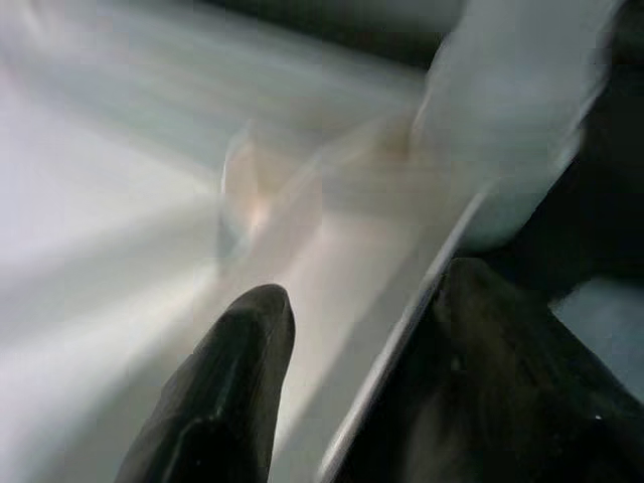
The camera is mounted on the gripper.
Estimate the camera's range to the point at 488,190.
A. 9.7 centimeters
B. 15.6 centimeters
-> B
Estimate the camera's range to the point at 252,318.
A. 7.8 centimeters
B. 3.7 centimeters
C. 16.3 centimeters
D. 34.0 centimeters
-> A
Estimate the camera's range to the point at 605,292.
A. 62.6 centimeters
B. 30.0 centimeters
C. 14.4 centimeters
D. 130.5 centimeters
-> C
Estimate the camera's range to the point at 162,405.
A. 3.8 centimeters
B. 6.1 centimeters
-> B
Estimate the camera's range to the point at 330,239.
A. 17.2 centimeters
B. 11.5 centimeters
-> A
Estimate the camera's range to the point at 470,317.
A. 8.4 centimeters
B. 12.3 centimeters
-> A
